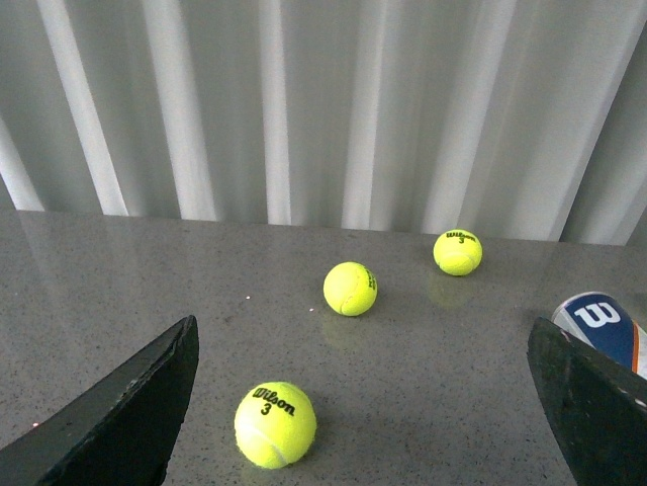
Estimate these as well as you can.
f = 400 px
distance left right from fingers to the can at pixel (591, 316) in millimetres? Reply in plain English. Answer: The off-center distance of the can at pixel (591, 316) from the gripper centerline is 239 mm to the right.
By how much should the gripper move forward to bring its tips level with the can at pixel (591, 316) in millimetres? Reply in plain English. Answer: Looking down the gripper's axis, the fingertips are behind the can at pixel (591, 316) by 210 mm.
